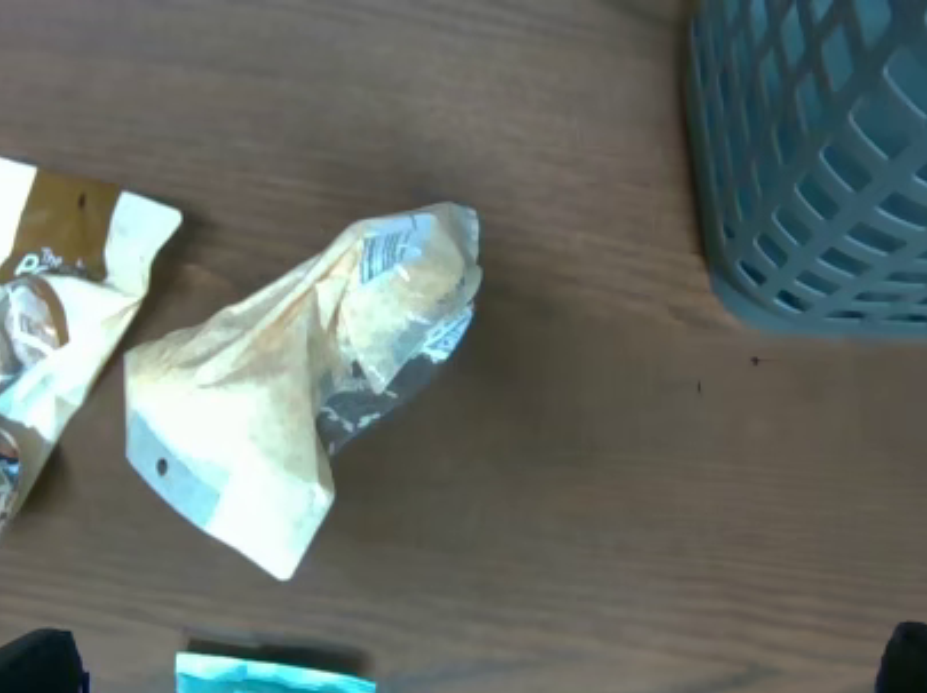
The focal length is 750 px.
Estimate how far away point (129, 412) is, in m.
0.346
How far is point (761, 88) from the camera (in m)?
0.325
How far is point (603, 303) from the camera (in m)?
0.411
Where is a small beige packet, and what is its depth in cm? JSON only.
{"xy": [255, 389], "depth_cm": 31.5}
